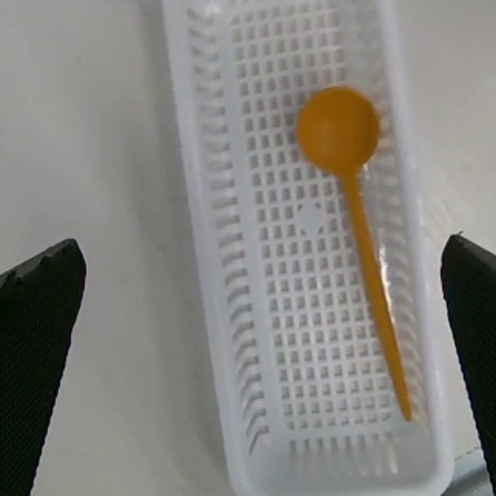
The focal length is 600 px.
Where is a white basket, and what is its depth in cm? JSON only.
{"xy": [208, 265], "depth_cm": 29.0}
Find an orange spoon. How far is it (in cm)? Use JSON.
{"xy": [355, 219], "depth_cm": 30.8}
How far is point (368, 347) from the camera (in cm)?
31.6
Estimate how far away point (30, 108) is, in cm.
33.2
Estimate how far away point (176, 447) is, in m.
0.331
